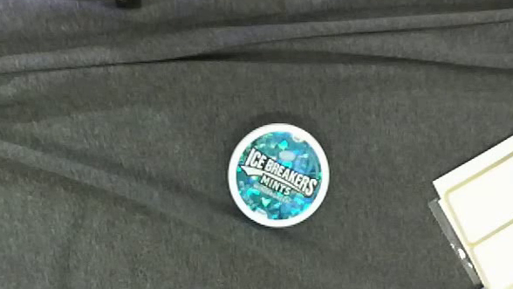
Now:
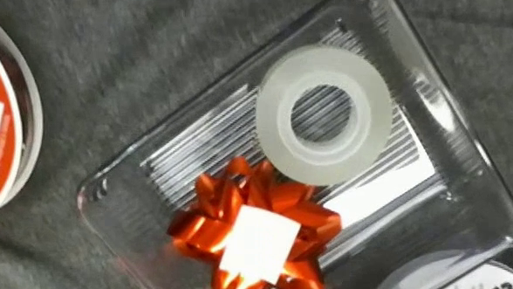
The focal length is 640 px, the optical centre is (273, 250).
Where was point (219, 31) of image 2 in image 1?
out of view
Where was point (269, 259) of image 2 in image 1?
out of view
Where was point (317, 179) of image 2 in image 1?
out of view
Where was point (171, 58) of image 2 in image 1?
out of view
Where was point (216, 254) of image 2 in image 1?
out of view
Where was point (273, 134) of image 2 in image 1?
out of view
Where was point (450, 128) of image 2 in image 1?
out of view
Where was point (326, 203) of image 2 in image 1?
out of view
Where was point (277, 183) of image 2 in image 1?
out of view
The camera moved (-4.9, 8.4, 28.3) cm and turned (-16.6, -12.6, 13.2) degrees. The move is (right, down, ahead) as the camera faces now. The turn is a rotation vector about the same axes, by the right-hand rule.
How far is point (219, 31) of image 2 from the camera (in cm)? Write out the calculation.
In image 1: out of view, so can't triangulate
Depth by eye: about 25.0 cm
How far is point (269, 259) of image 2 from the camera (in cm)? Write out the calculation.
In image 1: out of view, so can't triangulate
Depth by eye: about 25.9 cm
